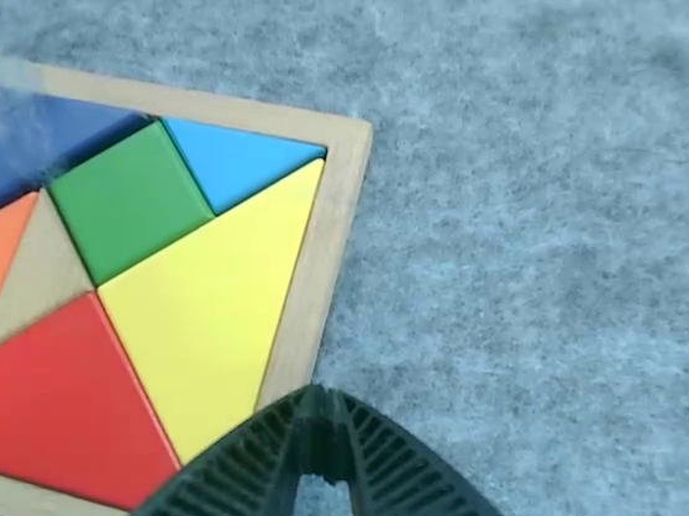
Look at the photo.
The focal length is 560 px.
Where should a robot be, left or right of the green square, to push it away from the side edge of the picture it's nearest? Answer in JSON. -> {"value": "left"}
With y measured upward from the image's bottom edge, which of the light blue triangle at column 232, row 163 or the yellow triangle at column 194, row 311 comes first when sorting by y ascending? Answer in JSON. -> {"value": "the yellow triangle"}
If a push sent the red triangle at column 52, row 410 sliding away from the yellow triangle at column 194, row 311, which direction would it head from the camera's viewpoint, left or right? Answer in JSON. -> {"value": "left"}
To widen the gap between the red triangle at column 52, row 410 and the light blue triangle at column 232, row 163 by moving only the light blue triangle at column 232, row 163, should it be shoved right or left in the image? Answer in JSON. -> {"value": "right"}
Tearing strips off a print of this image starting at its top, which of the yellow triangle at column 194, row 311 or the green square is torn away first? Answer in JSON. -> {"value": "the green square"}
